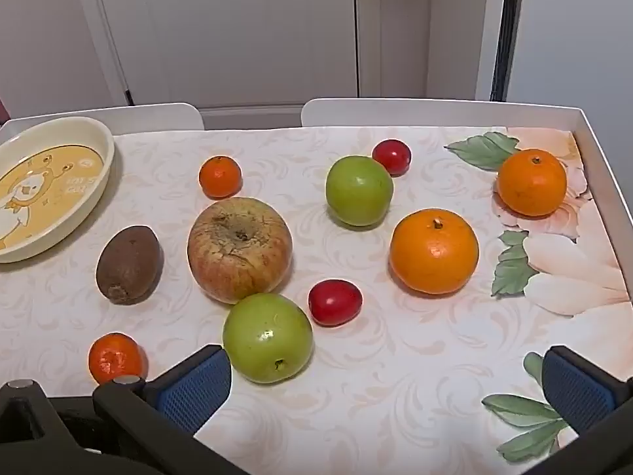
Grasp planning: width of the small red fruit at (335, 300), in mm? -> 35 mm
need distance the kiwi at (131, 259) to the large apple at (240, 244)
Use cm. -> 9.4 cm
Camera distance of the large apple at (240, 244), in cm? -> 30.1 cm
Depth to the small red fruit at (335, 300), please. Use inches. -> 12.4 in
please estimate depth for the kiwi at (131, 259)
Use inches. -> 12.6 in
